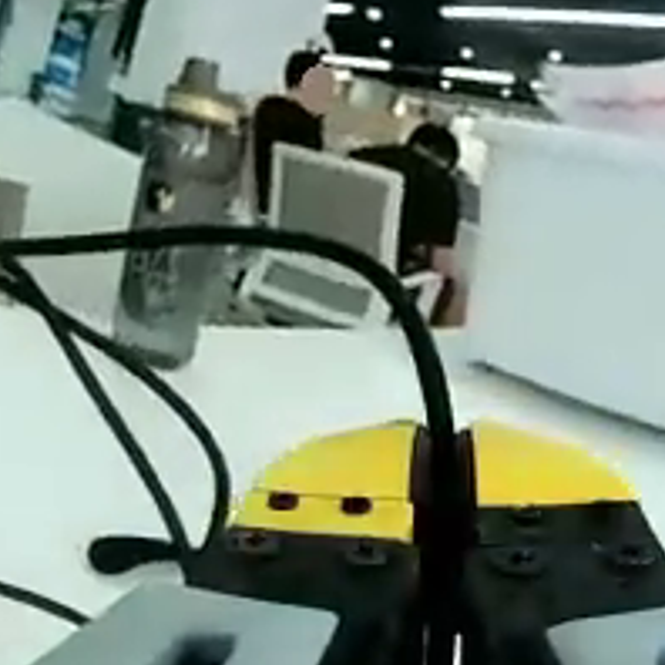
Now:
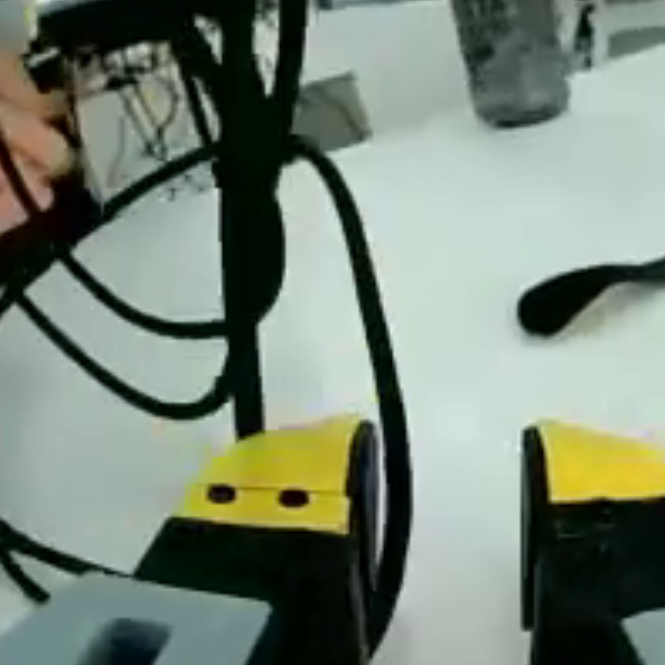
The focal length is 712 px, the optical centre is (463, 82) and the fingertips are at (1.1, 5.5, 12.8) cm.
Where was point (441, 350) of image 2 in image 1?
[26, 556]
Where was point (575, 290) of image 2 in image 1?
[133, 551]
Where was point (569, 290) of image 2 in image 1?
[128, 550]
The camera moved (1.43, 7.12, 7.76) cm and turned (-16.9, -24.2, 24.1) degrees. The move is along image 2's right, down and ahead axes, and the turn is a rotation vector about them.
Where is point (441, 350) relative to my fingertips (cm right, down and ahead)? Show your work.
Match in image 1: (26, 556)
Lens distortion: too large to triangulate
Depth ≈ 22.0 cm
Right of the camera ≈ -0.7 cm
Down from the camera ≈ 8.7 cm
Offset = (right, down, depth) − fingertips = (-0.7, 8.7, 22.0) − (1.1, 5.5, 12.8) = (-1.8, 3.2, 9.2) cm
Between the fingers? no
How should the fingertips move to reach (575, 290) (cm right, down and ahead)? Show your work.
Match in image 1: (133, 551)
Lens distortion: too large to triangulate
Depth ≈ 22.5 cm
Right of the camera ≈ 3.7 cm
Down from the camera ≈ 6.8 cm
Offset = (right, down, depth) − fingertips = (3.7, 6.8, 22.5) − (1.1, 5.5, 12.8) = (2.6, 1.3, 9.7) cm
Between the fingers? no
